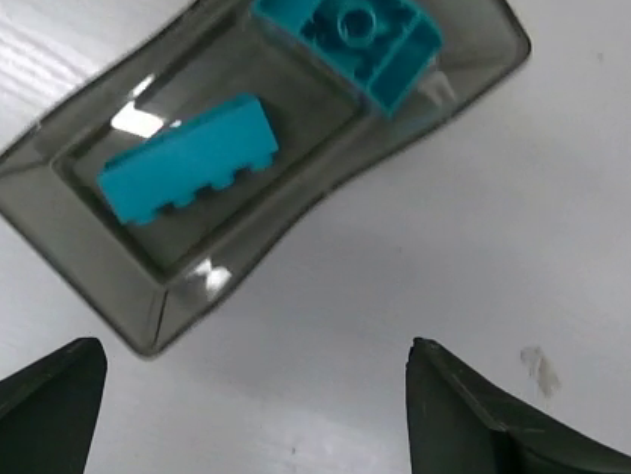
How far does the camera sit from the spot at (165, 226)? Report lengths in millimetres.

Looks like 248 millimetres.

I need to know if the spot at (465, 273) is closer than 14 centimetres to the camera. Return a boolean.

False

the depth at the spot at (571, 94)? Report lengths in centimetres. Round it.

Somewhere near 27 centimetres.

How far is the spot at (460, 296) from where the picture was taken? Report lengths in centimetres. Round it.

28 centimetres or so.

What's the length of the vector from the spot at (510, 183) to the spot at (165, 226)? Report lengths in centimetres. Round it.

About 15 centimetres, straight-line.

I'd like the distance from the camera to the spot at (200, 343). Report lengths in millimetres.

About 263 millimetres from the camera.

